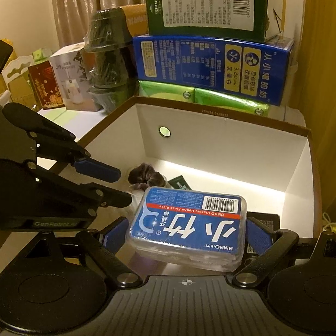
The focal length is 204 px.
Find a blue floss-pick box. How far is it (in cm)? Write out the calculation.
Position in the image: (187, 222)
Edges: (182, 264), (190, 190)
Apparent size = √((190 − 182)² + (264 − 190)²) = 74 px
Actual size ≈ 5.1 cm
Distance from the camera = focal length × actual size / apparent size = 204 × 5.1 / 74 = 14.1 cm
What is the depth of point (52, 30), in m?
1.294
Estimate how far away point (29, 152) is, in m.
0.119
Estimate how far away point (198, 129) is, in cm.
27.2
